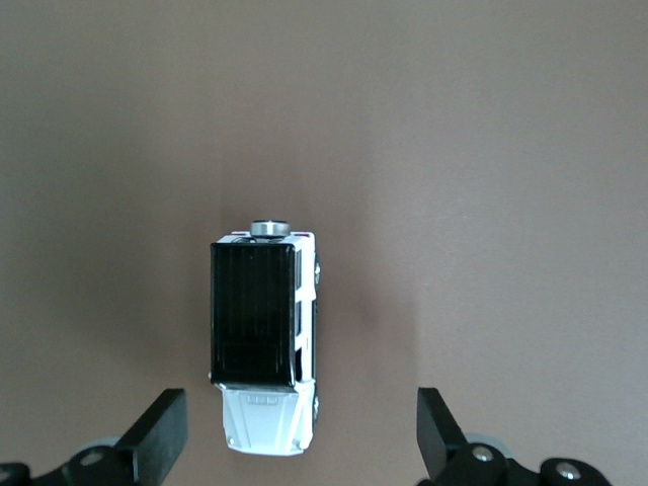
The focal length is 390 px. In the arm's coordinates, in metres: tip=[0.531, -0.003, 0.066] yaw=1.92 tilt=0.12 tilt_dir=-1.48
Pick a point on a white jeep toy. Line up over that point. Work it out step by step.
White jeep toy: pixel (262, 344)
Where the gripper would land: (324, 343)
Gap right in the image ≈ -0.024 m
Gap up in the image ≈ 0.014 m
Image right, in the arm's axes = (cos(yaw), sin(yaw)) = (cos(1.92), sin(1.92)) = (-0.342, 0.940)
Image up, in the arm's axes = (-sin(yaw), cos(yaw)) = (-0.940, -0.342)
Move = gap right × image right + gap up × image up = -0.024 × (-0.342, 0.940) + 0.014 × (-0.940, -0.342) = (-0.005, -0.027) m
Target = tip + move = (0.531, -0.003) + (-0.005, -0.027) = (0.526, -0.030) m
Distance to move = √((-0.005)² + (-0.027)²) = 0.027 m
Lined up to begin with (within 0.02 m)? 0.027 ≥ 0.02, so no
